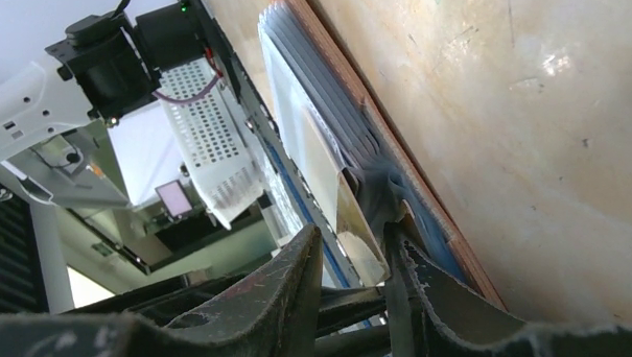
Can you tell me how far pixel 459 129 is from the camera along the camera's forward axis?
85 millimetres

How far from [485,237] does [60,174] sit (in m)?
1.050

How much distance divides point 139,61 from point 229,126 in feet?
1.266

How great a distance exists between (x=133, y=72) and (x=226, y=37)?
120mm

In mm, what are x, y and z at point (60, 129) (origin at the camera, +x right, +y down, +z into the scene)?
(-246, -47, 463)

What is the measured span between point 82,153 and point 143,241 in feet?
16.857

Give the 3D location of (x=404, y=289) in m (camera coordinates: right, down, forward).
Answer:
(0.018, 0.023, 0.092)

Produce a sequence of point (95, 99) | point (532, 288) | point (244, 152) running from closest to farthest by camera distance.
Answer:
1. point (532, 288)
2. point (95, 99)
3. point (244, 152)

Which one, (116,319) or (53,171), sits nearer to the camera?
(116,319)

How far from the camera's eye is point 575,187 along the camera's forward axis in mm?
60

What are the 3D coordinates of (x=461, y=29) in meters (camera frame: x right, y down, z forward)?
(0.023, -0.024, 0.069)

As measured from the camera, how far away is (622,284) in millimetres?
59

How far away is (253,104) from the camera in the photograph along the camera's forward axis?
0.429m

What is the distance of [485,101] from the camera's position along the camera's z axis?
2.82 inches

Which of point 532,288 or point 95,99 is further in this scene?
point 95,99

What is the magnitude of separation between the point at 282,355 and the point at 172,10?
1.599 feet

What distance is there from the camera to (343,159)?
0.124m

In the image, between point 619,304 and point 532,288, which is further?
point 532,288

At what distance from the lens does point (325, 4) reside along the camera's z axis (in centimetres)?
12.5

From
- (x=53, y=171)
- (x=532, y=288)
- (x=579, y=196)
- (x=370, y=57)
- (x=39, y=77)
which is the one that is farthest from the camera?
(x=53, y=171)

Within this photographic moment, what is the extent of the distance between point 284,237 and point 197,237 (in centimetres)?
511.4

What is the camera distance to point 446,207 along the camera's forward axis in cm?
10.7

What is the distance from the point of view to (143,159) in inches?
150.40
